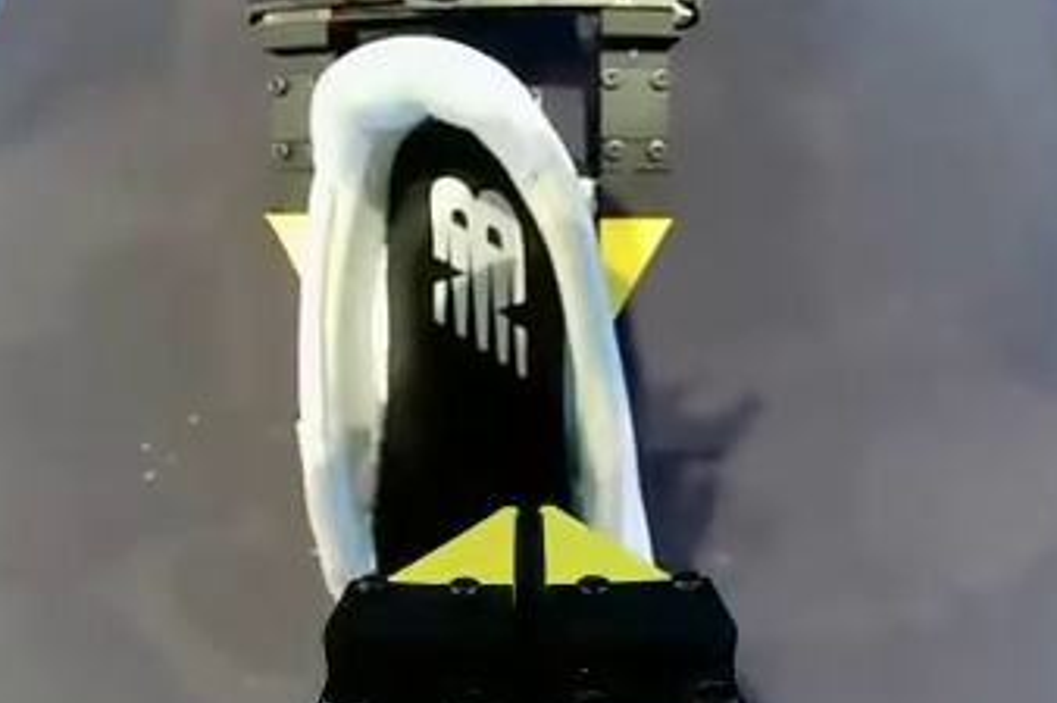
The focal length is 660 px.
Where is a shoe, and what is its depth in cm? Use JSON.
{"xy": [458, 354], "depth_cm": 19.3}
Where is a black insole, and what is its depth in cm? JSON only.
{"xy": [470, 448], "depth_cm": 18.6}
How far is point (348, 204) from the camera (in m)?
0.15
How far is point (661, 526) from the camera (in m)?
0.22
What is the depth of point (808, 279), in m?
0.23
